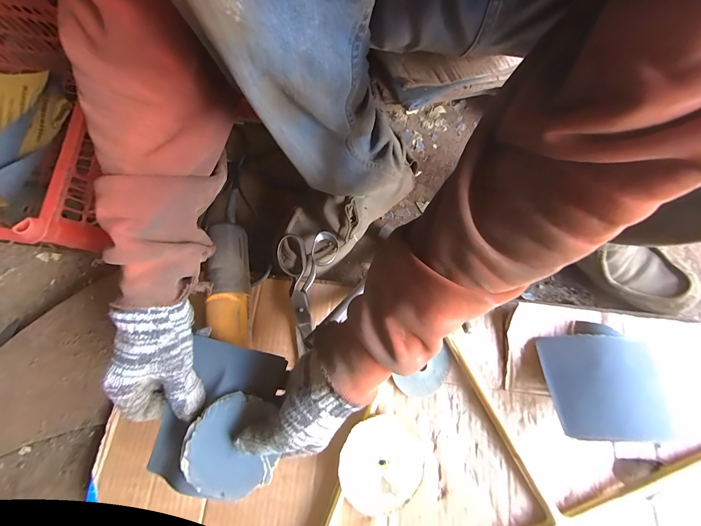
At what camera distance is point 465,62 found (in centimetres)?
42.9

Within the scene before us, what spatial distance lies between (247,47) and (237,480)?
14.40 inches

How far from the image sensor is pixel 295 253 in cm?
44.8

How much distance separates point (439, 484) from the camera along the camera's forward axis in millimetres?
374

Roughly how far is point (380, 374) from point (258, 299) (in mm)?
245

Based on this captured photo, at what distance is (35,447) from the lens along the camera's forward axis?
39.5cm

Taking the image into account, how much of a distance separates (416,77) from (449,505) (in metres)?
0.555

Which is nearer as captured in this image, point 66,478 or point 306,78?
point 306,78

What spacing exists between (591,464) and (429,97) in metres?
0.535

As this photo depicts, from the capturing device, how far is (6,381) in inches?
16.27

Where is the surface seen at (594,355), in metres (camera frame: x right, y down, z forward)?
(0.315, 0.119, 0.391)

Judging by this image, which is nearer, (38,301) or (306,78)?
(306,78)

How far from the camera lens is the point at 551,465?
0.379 meters

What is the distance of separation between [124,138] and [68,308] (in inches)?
13.64

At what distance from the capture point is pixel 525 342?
1.380 ft

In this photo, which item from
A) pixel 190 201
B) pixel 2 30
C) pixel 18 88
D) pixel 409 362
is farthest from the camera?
pixel 18 88

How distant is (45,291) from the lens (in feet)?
1.555

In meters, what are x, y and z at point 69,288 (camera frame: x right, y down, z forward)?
(-0.440, 0.041, 0.474)

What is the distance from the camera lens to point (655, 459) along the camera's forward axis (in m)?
0.378

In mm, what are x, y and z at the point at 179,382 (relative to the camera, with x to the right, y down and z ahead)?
(-170, 119, 301)

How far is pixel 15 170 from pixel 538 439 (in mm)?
843

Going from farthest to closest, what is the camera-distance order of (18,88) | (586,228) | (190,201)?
(18,88) > (190,201) > (586,228)

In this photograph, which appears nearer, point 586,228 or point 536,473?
point 586,228
